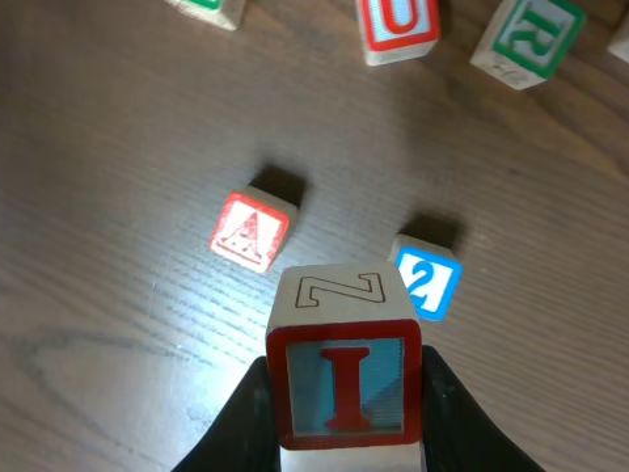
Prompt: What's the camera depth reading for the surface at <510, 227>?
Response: 21.2 cm

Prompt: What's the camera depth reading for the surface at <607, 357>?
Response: 22.1 cm

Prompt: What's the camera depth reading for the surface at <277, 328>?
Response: 8.2 cm

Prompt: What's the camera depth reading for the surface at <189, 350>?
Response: 24.5 cm

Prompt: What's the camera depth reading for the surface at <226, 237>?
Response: 19.8 cm

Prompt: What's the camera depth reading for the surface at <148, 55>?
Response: 21.4 cm

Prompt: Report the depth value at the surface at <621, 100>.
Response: 19.4 cm

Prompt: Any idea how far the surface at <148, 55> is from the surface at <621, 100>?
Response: 23.1 cm

